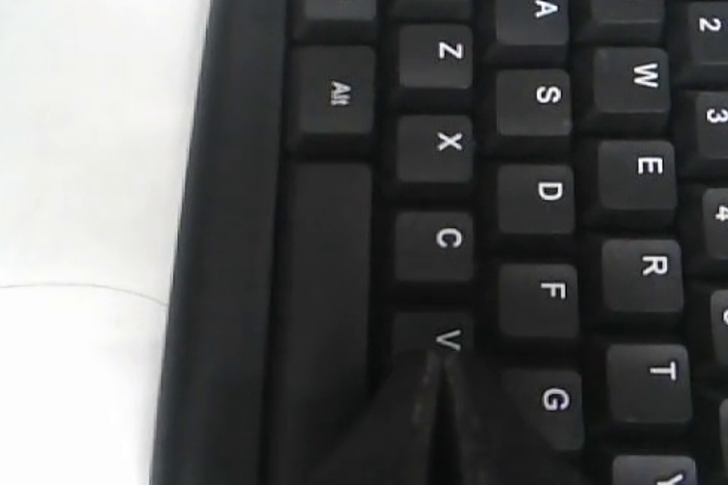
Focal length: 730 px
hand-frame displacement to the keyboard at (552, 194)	Right 2.1 cm, then up 3.4 cm, then forward 2.8 cm
